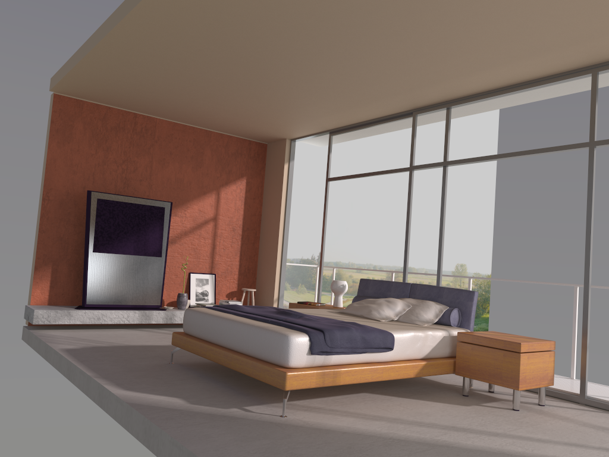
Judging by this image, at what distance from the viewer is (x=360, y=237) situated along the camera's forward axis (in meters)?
25.6

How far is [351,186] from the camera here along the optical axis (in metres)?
25.8

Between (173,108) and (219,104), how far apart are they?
79 centimetres

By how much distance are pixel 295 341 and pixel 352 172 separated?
22.4 metres

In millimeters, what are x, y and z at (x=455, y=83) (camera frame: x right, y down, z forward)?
(1642, -1578, 5745)

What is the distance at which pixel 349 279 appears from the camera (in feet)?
83.5

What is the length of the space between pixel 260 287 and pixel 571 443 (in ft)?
19.7

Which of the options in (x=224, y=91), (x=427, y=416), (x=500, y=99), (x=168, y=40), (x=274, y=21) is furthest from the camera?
(x=224, y=91)

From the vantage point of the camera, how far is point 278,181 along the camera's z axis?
8884 millimetres

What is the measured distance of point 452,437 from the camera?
352cm

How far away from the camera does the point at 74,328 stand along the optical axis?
707 cm

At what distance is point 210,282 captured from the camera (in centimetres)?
855

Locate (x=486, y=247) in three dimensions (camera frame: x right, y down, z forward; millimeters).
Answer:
(8748, 928, 25312)

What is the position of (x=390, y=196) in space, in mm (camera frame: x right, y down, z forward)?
(4181, -1577, 25661)

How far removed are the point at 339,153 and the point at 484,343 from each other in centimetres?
2184

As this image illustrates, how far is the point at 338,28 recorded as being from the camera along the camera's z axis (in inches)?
182

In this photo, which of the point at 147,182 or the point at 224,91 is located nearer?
the point at 224,91

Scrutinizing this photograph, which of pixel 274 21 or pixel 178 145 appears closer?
pixel 274 21

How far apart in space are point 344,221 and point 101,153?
18747mm

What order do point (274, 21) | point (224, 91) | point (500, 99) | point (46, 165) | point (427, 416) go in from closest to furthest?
point (427, 416)
point (274, 21)
point (500, 99)
point (224, 91)
point (46, 165)

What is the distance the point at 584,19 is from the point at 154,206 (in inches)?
226

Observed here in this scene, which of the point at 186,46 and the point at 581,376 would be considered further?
the point at 186,46

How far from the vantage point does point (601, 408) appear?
4.64 metres
